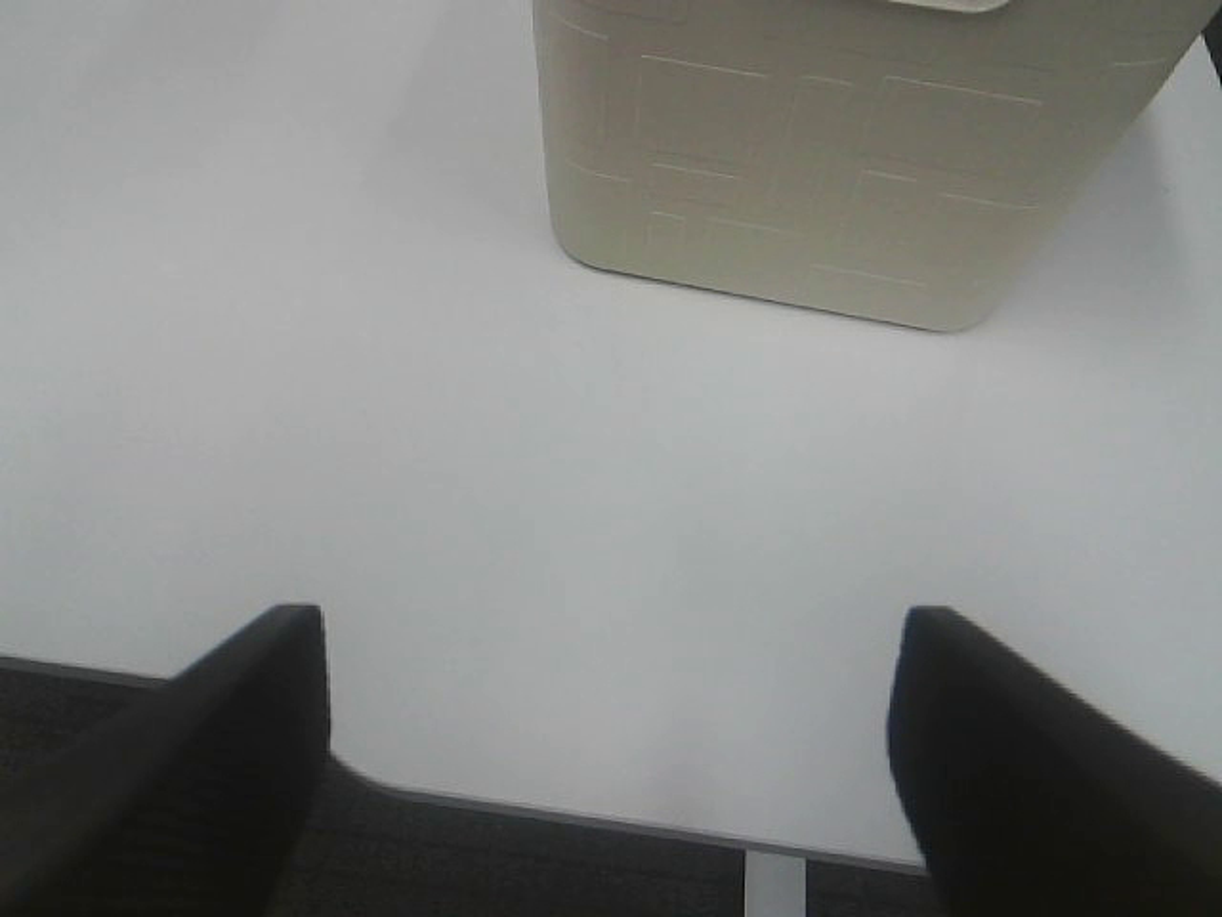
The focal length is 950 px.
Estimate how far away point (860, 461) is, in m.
0.43
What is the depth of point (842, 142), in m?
0.38
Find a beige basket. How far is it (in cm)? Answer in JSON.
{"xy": [842, 174], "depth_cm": 39.5}
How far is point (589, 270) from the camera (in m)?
0.49
